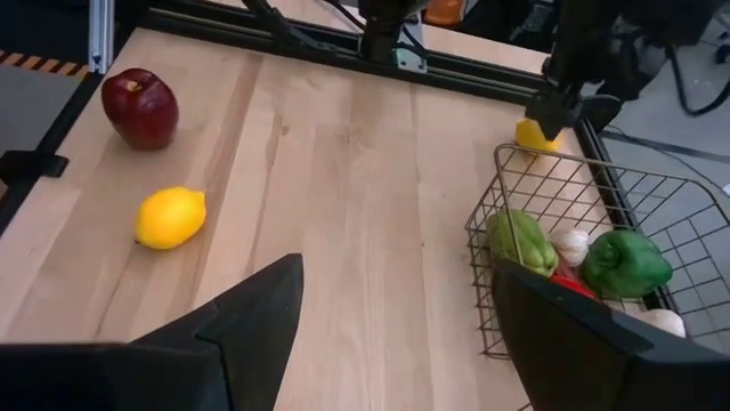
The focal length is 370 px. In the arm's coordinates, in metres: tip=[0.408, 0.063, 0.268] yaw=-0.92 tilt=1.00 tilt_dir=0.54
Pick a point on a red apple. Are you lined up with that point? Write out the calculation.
Red apple: at (138, 97)
Where the gripper would land if lowered straight down: (327, 407)
Gap right in the image ≈ -0.216 m
Gap up in the image ≈ 0.259 m
Image right, in the arm's axes = (cos(yaw), sin(yaw)) = (cos(-0.92), sin(-0.92)) = (0.606, -0.796)
Image up, in the arm's axes = (-sin(yaw), cos(yaw)) = (0.796, 0.606)
Move = gap right · image right + gap up · image up = -0.216 · (0.606, -0.796) + 0.259 · (0.796, 0.606) = (0.075, 0.329) m
Target = tip + move = (0.408, 0.063) + (0.075, 0.329) = (0.483, 0.392) m
Distance to move = √(0.075² + 0.329²) = 0.337 m
Lined up (within 0.02 m)? 0.337 ≥ 0.02, so no
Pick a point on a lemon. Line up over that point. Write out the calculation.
Lemon: at (171, 215)
Where the gripper would land if lowered straight down: (327, 407)
Gap right in the image ≈ -0.160 m
Gap up in the image ≈ 0.147 m
Image right, in the arm's axes = (cos(yaw), sin(yaw)) = (cos(-0.92), sin(-0.92)) = (0.606, -0.796)
Image up, in the arm's axes = (-sin(yaw), cos(yaw)) = (0.796, 0.606)
Move = gap right · image right + gap up · image up = -0.160 · (0.606, -0.796) + 0.147 · (0.796, 0.606) = (0.020, 0.216) m
Target = tip + move = (0.408, 0.063) + (0.020, 0.216) = (0.428, 0.279) m
Distance to move = √(0.020² + 0.216²) = 0.217 m
Lined up to begin with (within 0.02 m)? 0.217 ≥ 0.02, so no
